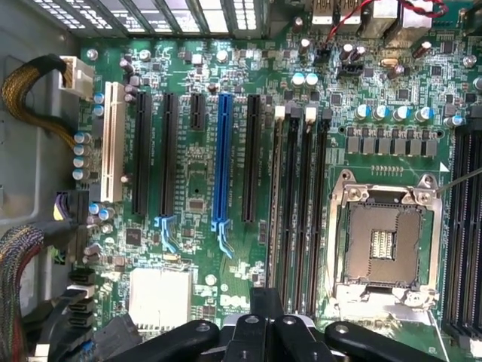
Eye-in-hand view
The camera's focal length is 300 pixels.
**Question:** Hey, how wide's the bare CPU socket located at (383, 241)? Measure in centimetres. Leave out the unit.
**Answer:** 4.8

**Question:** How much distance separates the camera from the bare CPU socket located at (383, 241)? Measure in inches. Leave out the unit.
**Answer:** 8.2

